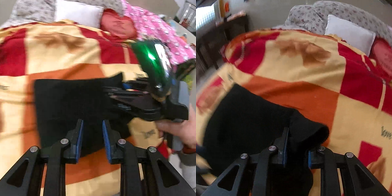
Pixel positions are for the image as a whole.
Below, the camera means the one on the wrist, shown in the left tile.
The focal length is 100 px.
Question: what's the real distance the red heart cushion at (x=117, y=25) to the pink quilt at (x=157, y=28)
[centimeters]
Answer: 53.7 cm.

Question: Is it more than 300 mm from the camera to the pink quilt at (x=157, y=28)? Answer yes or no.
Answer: Yes.

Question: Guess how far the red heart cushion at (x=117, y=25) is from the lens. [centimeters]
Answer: 74.5 cm.

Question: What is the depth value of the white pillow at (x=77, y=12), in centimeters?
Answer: 56.8 cm.

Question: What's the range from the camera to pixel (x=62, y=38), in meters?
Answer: 0.280 m.

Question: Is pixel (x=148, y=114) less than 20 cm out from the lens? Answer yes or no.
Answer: Yes.

